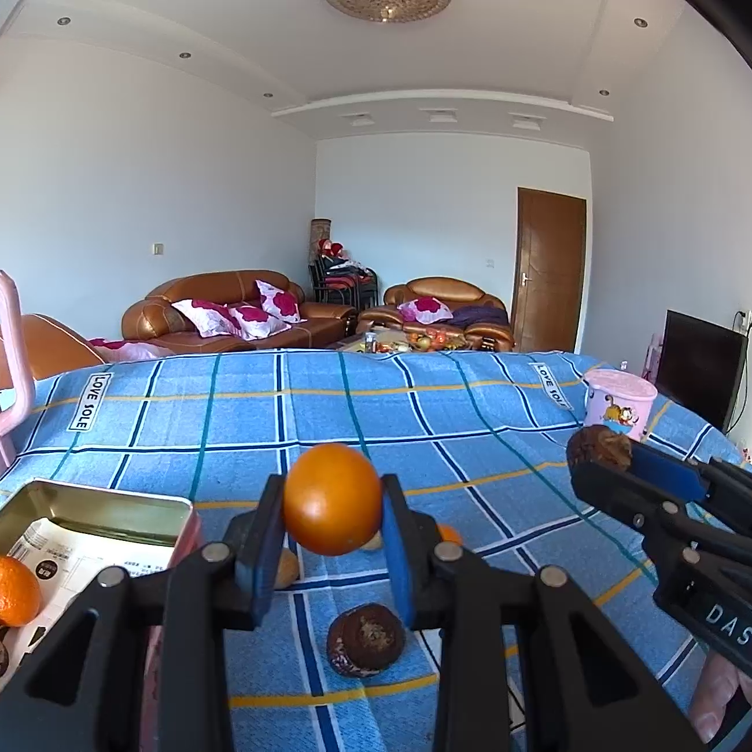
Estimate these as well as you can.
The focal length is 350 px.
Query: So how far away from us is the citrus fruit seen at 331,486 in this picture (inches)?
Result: Roughly 4.0 inches
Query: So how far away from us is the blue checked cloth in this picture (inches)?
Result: Roughly 14.2 inches
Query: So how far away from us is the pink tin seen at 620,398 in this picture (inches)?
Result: Roughly 11.9 inches
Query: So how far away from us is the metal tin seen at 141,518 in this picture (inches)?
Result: Roughly 7.9 inches
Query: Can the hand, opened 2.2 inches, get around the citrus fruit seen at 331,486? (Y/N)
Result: Y
